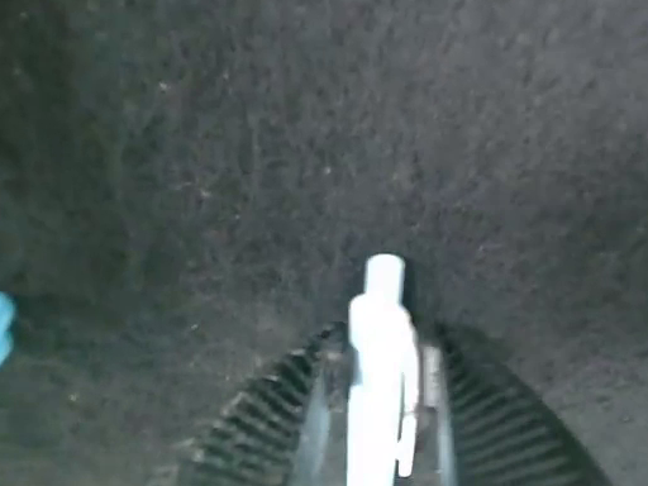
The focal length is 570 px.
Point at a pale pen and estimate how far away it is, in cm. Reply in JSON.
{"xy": [377, 448], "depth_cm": 13.2}
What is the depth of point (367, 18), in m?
0.09
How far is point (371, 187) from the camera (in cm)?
10.9
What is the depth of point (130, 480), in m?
0.15
